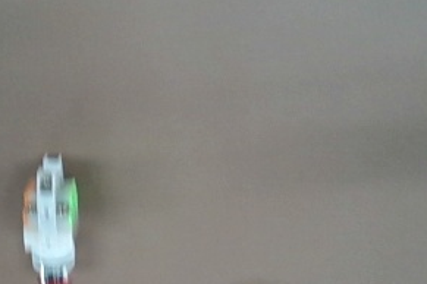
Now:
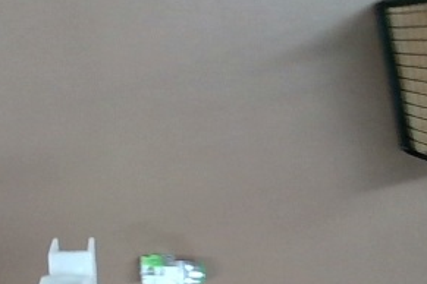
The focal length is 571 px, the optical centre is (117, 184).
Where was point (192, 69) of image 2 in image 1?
[405, 66]
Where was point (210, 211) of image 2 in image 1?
[368, 278]
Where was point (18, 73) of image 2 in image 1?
[115, 34]
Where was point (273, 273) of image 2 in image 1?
out of view
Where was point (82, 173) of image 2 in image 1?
[190, 202]
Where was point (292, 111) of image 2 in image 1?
out of view
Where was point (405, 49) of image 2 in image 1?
out of view
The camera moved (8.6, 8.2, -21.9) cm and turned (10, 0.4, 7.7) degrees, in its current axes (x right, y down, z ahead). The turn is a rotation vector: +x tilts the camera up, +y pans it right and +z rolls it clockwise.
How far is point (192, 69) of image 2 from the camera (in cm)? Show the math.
In image 1: (405, 66)
Lens distortion: small
Without the rotation = (405, 66) rotated by (-10, -0.4, -7.7) degrees = (381, 131)
Shift in x = 381 - 192 = 189 px
Pixels from centre = 381 - 117 = 264 px
Depth = (focal length · move right - pixels from centre · move ahead) / shift = (571 · 8.6 - 264 · (-21.9)) / 189 = (4910.6 - (-5781.6)) / 189 = 10692.2 / 189 = 56.6 cm
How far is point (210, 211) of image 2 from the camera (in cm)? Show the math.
In image 1: (368, 278)
Lens distortion: small
Without the rotation = (368, 278) rotated by (-10, -0.4, -7.7) degrees = (391, 347)
Shift in x = 391 - 210 = 181 px
Pixels from centre = 391 - 117 = 274 px
Depth = (focal length · move right - pixels from centre · move ahead) / shift = (571 · 8.6 - 274 · (-21.9)) / 181 = (4910.6 - (-6000.6)) / 181 = 10911.2 / 181 = 60.3 cm
